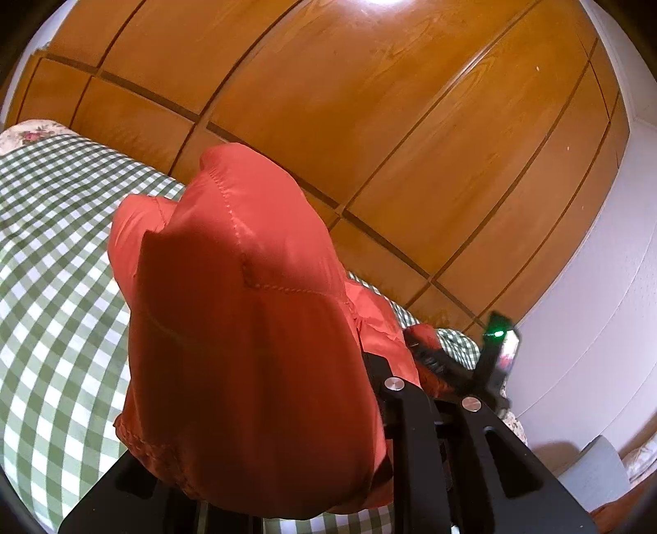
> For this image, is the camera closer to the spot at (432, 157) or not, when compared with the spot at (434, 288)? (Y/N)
Y.
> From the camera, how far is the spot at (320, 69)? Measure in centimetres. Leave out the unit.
38.6
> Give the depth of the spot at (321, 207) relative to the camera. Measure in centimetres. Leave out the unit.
58.1
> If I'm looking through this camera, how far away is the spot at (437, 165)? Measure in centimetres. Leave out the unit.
53.8
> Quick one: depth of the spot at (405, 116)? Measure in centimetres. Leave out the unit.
46.6
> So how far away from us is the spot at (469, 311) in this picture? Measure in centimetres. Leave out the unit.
85.8
